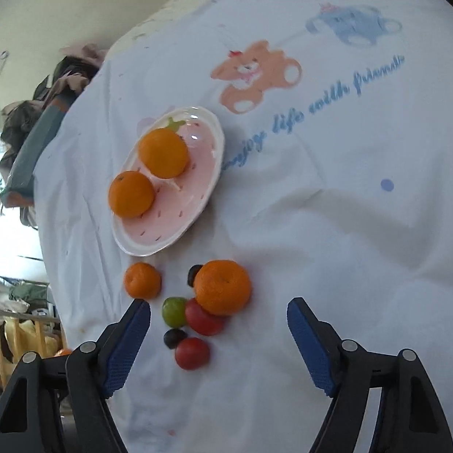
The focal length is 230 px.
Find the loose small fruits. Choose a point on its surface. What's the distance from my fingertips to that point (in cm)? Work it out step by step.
Where the fingertips would meet: pixel (220, 304), depth ~ 12.9 cm
Loose small fruits: pixel (191, 325), depth ~ 18.9 cm
Ahead = object depth - fingertip depth = 18.9 - 12.9 = 6.0 cm
Right of the fingertips ~ -2.5 cm
Down from the fingertips ~ 3.7 cm
Straight-line distance = sqrt(ahead**2 + right**2 + down**2) = sqrt(6.0**2 + (-2.5)**2 + 3.7**2) = 7.5 cm
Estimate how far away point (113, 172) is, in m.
0.35
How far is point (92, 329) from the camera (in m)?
0.29
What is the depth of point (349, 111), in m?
0.14
